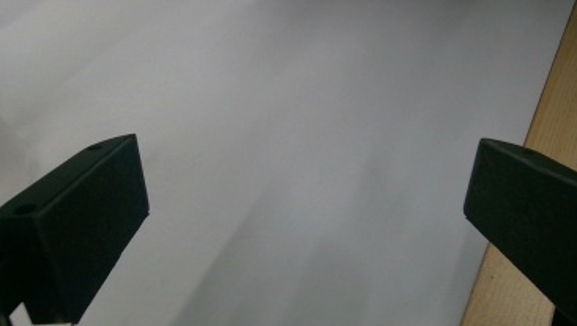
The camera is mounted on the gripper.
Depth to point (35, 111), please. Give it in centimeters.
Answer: About 17.5 centimeters.
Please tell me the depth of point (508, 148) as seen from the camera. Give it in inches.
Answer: About 3.3 inches.
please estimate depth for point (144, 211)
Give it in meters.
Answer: About 0.089 meters.
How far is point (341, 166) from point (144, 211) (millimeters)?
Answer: About 89 millimeters.
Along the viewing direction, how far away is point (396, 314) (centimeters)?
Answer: About 12.0 centimeters.
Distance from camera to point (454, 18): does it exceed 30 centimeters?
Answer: No.
